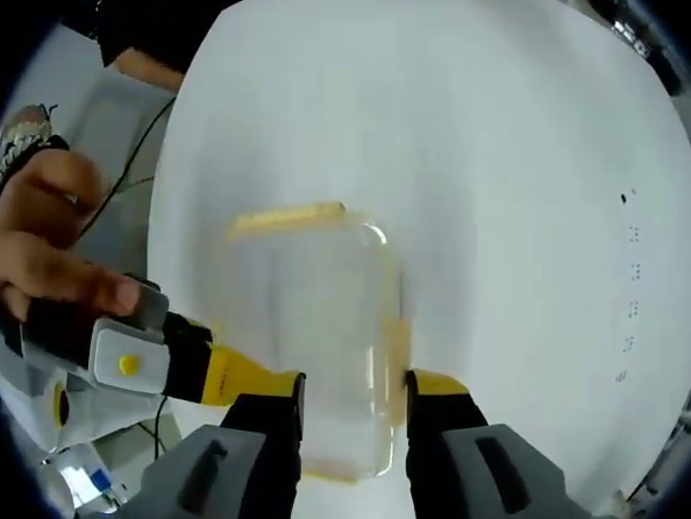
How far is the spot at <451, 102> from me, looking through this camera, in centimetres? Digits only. 17.7
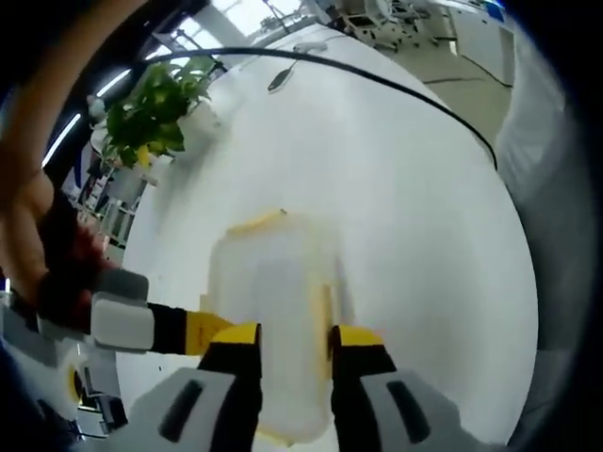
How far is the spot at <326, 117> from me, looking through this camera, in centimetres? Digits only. 28.3
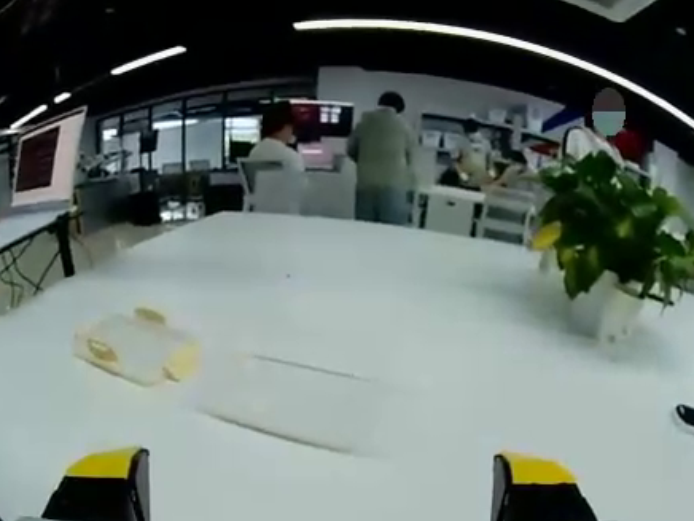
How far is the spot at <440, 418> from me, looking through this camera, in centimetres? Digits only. 30.6
